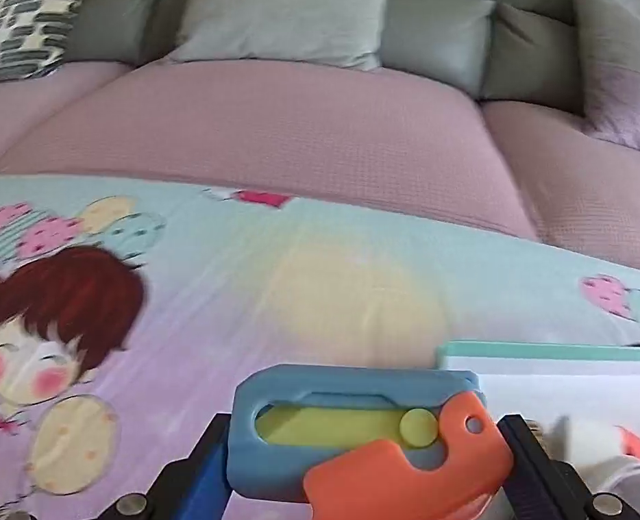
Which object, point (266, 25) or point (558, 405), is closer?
point (558, 405)

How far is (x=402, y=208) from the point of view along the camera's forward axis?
0.414 metres

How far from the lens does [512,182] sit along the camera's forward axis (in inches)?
20.70

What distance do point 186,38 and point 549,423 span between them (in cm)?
82.1

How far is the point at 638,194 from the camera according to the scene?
0.491 meters

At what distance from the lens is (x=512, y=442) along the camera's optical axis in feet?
0.293

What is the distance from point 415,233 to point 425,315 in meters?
0.096

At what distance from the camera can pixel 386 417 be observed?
100 mm

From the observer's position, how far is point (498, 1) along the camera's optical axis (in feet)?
2.565

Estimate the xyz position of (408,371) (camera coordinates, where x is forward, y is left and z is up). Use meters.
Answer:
(0.108, -0.023, -0.030)

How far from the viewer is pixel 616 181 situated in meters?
0.512

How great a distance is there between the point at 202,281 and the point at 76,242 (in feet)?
0.426

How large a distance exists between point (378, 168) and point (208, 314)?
26.7 centimetres

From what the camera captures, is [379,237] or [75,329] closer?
[75,329]

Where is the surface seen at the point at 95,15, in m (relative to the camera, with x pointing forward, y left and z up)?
(0.810, 0.567, 0.621)

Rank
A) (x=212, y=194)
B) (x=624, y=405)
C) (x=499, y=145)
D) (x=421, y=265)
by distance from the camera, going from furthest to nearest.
1. (x=499, y=145)
2. (x=212, y=194)
3. (x=421, y=265)
4. (x=624, y=405)

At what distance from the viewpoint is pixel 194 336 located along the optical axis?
0.259m
